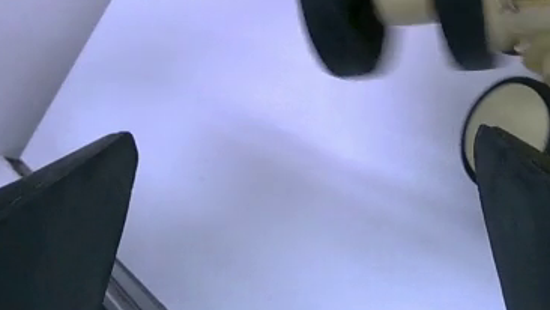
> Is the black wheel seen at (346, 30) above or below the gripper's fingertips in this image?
Above.
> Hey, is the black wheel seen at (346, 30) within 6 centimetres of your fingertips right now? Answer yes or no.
Yes.
